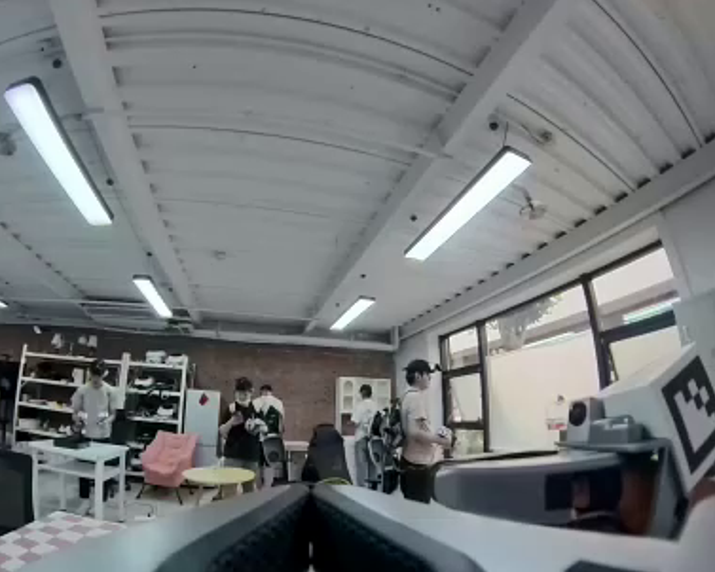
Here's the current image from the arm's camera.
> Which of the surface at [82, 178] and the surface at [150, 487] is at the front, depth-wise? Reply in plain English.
Of the surface at [82, 178] and the surface at [150, 487], the shallower in depth is the surface at [82, 178].
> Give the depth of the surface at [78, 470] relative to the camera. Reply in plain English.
The camera's distance to the surface at [78, 470] comes out to 1.38 m.
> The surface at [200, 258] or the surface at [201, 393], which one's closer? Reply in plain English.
Between the surface at [201, 393] and the surface at [200, 258], the one closer to the camera is the surface at [200, 258].
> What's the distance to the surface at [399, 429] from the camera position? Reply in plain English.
The surface at [399, 429] has a depth from the camera of 1.99 m.
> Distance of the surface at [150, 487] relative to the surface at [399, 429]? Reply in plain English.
Measured point to point, the surface at [399, 429] and the surface at [150, 487] are 3.53 m apart.
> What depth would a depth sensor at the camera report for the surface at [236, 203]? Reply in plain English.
The surface at [236, 203] sits 2.27 m from the camera.
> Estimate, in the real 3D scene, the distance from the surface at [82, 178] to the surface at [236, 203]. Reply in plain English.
The distance from the surface at [82, 178] to the surface at [236, 203] is 1.18 m.
